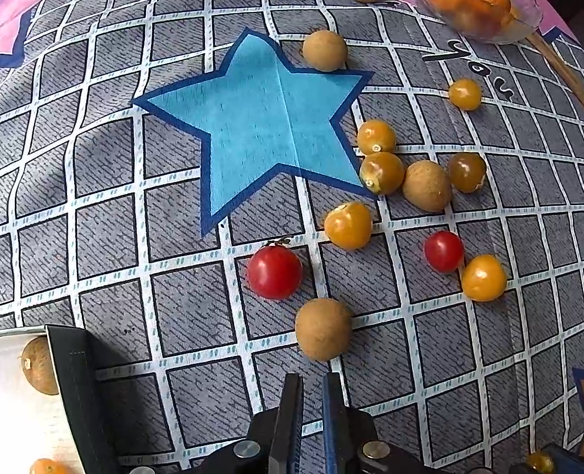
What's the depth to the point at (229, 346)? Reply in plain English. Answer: Around 0.141 m.
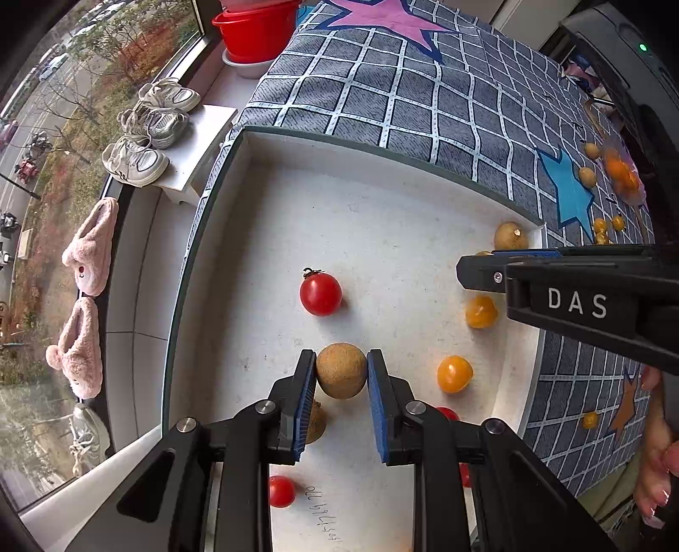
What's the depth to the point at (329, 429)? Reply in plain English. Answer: Around 0.137 m.
